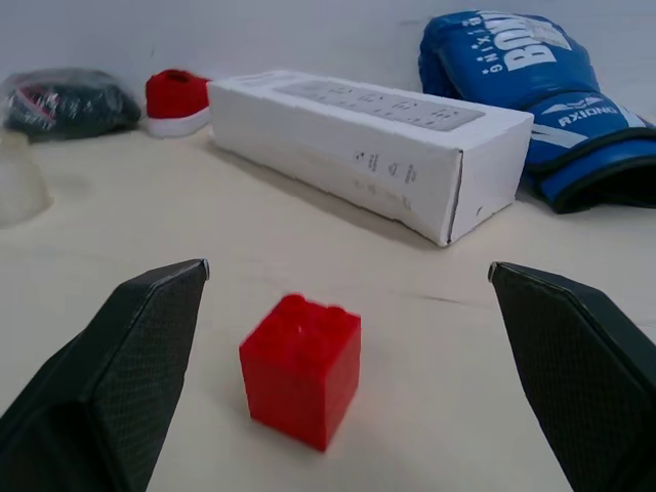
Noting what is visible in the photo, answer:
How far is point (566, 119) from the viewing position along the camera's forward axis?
31.5cm

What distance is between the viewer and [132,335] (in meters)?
0.063

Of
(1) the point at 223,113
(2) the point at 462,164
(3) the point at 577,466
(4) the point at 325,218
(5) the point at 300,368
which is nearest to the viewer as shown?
(3) the point at 577,466

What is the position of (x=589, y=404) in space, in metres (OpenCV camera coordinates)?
(0.043, 0.026, 0.064)

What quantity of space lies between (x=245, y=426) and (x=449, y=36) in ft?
1.364

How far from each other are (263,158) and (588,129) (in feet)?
0.867

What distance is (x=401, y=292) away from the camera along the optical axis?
0.217 m

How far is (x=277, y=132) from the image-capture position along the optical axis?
34.0 centimetres

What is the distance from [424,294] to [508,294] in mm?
125

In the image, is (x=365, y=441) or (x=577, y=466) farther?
(x=365, y=441)

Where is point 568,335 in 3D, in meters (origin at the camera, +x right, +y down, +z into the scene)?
(0.042, 0.016, 0.070)

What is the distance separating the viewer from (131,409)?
0.062m

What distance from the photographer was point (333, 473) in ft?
0.447

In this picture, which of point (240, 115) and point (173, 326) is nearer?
point (173, 326)

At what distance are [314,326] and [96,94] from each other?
0.460m

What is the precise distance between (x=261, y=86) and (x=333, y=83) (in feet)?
0.215

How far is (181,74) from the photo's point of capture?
488 mm

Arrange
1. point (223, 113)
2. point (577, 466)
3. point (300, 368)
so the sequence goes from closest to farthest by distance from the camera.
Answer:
point (577, 466) < point (300, 368) < point (223, 113)

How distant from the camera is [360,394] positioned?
0.163 meters

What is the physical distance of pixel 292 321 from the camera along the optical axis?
146 mm

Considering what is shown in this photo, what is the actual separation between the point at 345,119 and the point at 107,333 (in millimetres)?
249

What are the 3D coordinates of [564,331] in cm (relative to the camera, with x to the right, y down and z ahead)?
(4.2, 1.5, 7.1)

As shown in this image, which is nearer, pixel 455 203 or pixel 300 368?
pixel 300 368
